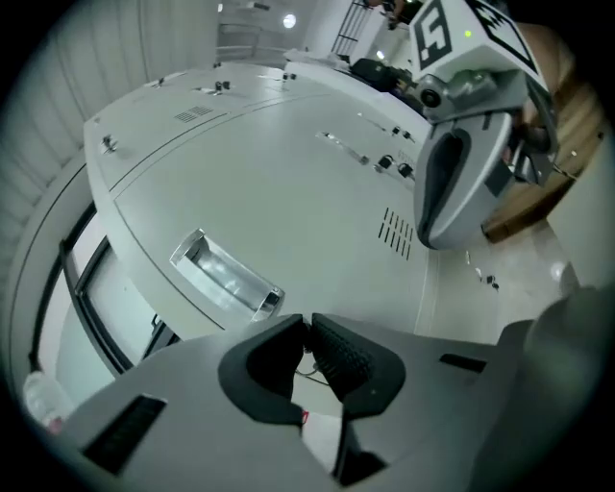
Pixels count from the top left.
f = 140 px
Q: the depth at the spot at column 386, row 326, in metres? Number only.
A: 0.156
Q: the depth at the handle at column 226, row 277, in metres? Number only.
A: 0.135
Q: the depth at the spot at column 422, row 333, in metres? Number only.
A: 0.164
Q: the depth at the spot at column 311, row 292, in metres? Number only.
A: 0.151
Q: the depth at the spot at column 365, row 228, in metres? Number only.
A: 0.203
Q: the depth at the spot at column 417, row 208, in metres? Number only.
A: 0.104
